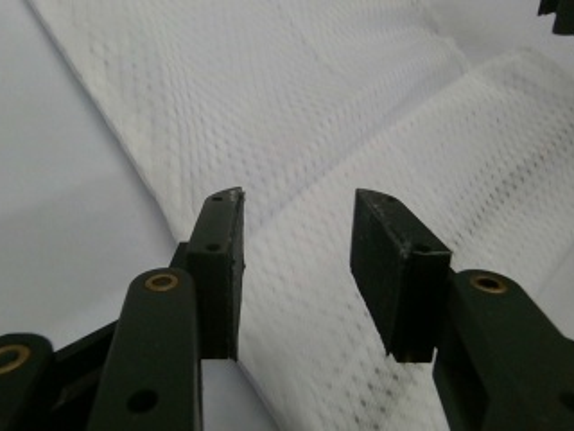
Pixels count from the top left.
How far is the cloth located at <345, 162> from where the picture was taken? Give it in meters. 0.208
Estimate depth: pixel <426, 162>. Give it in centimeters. 23.8
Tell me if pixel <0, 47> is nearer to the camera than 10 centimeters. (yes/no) No
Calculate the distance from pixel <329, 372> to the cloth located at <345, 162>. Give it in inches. 4.2
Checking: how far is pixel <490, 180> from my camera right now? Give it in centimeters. 25.4
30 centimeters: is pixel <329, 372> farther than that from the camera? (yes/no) No
